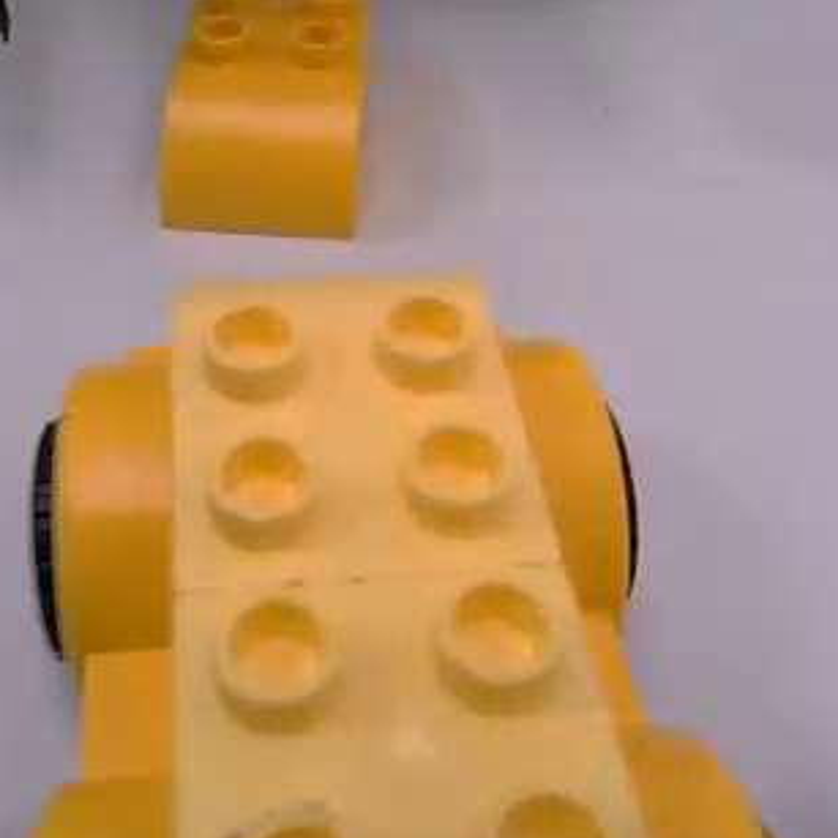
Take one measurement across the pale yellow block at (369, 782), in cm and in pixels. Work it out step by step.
True size ≈ 3.1 cm
Edge pixels: (176, 782), (629, 782)
Size in the image = 629 − 176 = 453 px
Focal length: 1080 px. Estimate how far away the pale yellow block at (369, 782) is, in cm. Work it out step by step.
Depth = focal length × true size ÷ size in the image = 1080 × 3.1 ÷ 453 = 7.4 cm
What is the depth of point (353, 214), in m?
0.175
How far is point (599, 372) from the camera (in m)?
0.156
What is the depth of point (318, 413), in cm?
9.5
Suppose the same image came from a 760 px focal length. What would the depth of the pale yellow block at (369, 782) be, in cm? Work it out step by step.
Depth = focal length × true size ÷ size in the image = 760 × 3.1 ÷ 453 = 5.2 cm
